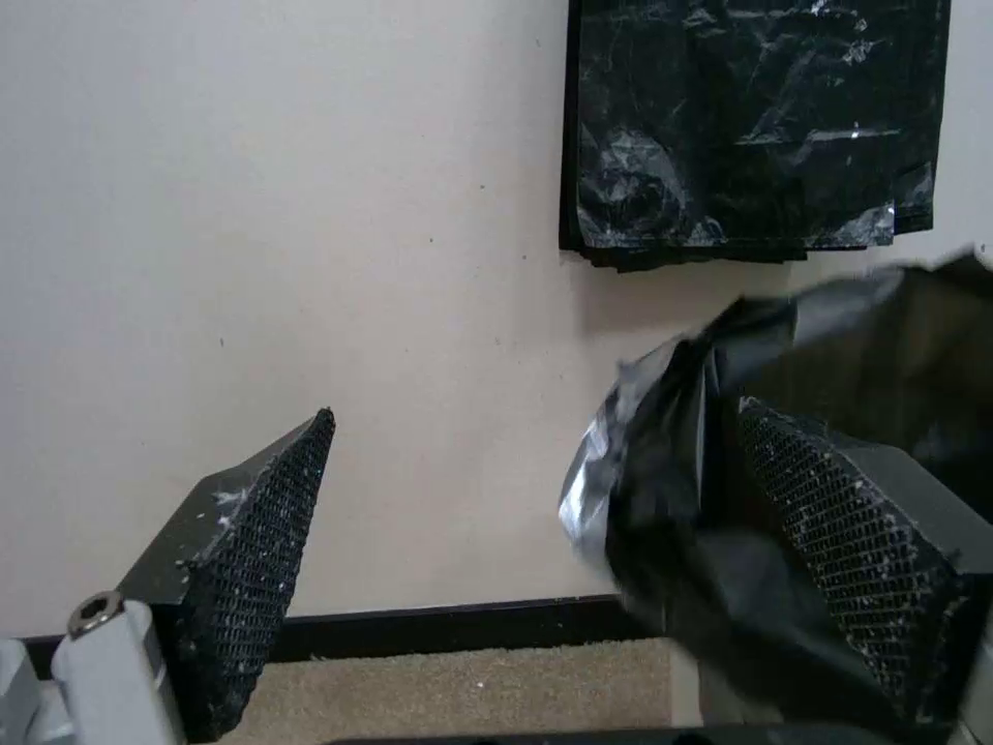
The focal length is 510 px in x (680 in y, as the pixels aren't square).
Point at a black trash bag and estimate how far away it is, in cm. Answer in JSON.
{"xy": [753, 130], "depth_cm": 47.2}
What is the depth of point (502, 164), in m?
0.55
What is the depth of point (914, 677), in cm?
7.8
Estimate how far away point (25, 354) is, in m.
0.60
